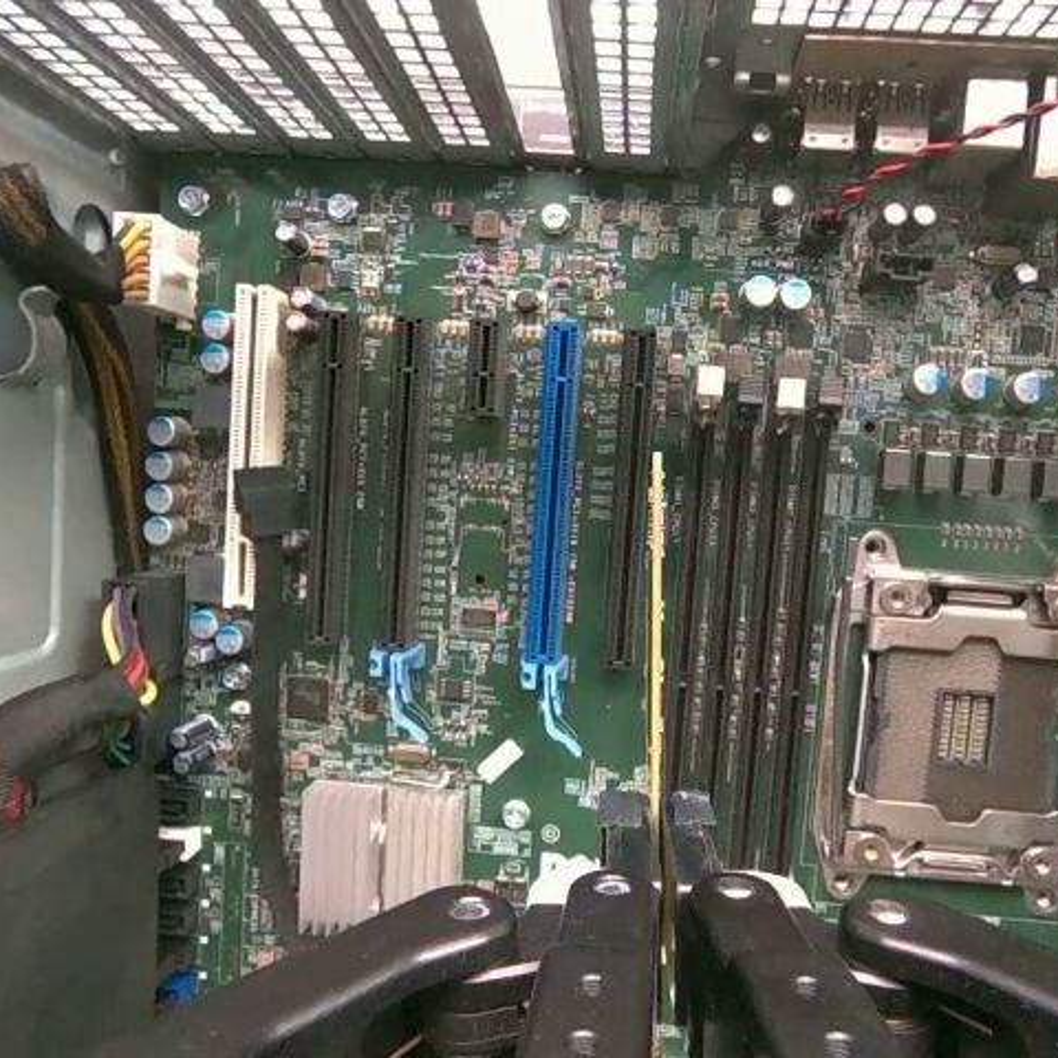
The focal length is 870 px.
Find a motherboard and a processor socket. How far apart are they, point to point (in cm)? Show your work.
Motherboard: at (940, 417), depth: about 23.4 cm
Processor socket: at (964, 706), depth: about 23.6 cm
Offset across the image: about 7.9 cm
Depth offset = 23.6 - 23.4 = 0.2 cm
Distance = sqrt(offset across the image^2 + depth offset^2) = sqrt(7.9^2 + 0.2^2) = 7.9 cm
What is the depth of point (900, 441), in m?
0.234
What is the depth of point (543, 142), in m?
0.219
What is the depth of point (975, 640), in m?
0.234
